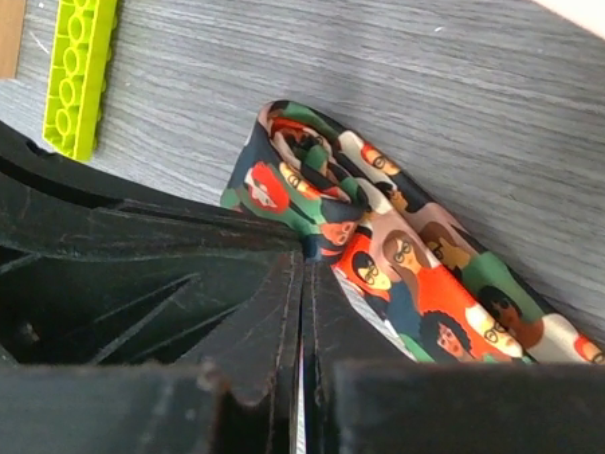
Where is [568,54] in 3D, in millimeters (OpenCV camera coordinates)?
(72, -47, 153)

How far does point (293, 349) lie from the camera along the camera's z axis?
3.47 inches

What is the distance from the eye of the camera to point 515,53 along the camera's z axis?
6.35 inches

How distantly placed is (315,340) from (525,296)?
0.098 metres

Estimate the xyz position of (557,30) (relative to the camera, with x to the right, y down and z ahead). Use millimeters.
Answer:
(69, -53, 153)

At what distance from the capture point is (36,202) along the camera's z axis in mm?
128

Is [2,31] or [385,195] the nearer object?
[385,195]

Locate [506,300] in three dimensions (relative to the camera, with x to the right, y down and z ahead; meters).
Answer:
(0.060, 0.021, 0.169)

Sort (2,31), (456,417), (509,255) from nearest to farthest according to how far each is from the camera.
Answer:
(456,417)
(509,255)
(2,31)

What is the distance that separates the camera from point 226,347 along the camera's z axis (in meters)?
0.087

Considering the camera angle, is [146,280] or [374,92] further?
[374,92]

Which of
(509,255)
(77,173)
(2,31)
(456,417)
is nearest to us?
(456,417)

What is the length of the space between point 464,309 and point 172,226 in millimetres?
86

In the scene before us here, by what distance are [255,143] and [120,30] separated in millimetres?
130

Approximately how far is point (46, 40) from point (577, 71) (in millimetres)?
275

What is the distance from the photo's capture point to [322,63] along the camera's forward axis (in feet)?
0.667

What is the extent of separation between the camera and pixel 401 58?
7.24 inches

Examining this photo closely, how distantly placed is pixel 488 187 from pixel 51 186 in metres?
0.121

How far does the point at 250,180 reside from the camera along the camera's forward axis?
190mm

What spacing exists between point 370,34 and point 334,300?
112 mm

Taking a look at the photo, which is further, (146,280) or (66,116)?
(66,116)

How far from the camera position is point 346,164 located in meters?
0.199

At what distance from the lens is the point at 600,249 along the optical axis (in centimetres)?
15.7
